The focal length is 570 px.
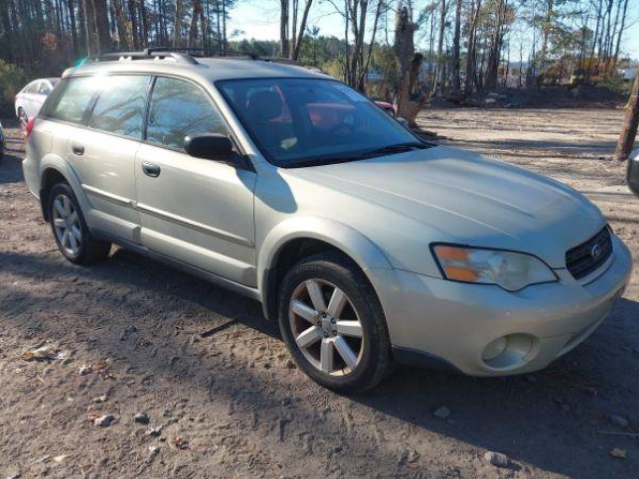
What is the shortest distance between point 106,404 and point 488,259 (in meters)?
2.12

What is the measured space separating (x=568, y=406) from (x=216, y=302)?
8.28ft

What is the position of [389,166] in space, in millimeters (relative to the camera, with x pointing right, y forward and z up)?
(425, 3423, 441)

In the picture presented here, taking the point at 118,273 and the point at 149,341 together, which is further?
the point at 118,273

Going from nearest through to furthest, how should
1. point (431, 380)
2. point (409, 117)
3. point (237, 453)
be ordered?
point (237, 453), point (431, 380), point (409, 117)

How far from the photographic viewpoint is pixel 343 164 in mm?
3415

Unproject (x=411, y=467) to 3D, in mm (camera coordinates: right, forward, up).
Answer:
(417, 2558, -1039)

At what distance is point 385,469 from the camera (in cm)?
254

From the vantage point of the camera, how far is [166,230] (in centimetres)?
390

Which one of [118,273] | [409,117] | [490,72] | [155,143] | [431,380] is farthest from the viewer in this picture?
[490,72]

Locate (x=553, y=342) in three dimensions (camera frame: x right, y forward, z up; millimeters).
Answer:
(1111, 2669, -488)

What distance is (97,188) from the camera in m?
4.45

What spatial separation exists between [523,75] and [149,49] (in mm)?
52530

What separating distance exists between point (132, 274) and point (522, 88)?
1573 inches

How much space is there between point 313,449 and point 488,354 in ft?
3.09

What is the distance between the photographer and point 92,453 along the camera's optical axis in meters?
2.64

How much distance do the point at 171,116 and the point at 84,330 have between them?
1585 mm

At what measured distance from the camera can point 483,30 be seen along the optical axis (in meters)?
43.5

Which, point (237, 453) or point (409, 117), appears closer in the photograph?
point (237, 453)

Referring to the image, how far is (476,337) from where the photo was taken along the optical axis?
8.40 ft

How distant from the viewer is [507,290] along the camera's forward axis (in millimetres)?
2577

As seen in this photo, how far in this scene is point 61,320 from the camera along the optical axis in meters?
4.01

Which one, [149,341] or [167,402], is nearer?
[167,402]
